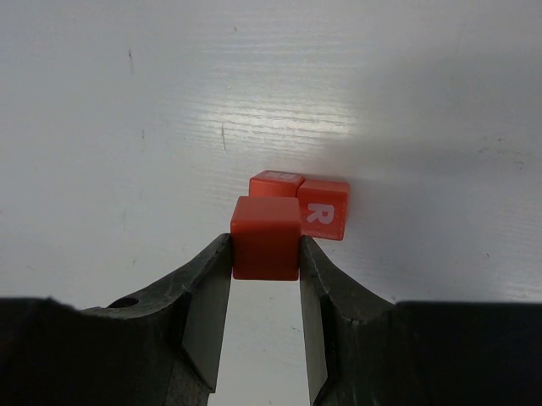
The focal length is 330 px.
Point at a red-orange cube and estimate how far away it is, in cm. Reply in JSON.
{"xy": [266, 223], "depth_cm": 13.9}
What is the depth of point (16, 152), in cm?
27.7
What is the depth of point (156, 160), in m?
0.246
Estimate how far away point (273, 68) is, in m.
0.210
